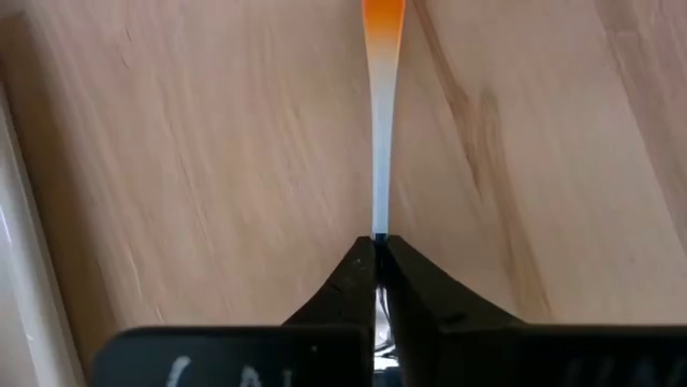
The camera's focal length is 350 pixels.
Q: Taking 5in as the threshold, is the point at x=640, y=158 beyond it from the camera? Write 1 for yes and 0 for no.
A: 0
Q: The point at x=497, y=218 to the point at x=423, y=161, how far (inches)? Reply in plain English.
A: Looks like 1.1in.
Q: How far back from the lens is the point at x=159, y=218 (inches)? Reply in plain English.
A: The camera is 4.9in from the point at x=159, y=218.
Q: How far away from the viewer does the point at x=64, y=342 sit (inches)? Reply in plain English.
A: About 4.5in.
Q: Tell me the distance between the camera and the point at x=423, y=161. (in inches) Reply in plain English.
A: Somewhere near 4.2in.
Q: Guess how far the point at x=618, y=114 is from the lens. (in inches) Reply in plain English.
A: Approximately 3.8in.
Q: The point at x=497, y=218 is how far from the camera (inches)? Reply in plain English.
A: Approximately 4.1in.
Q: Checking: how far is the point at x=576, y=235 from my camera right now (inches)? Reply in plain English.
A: The point at x=576, y=235 sits about 3.9in away.
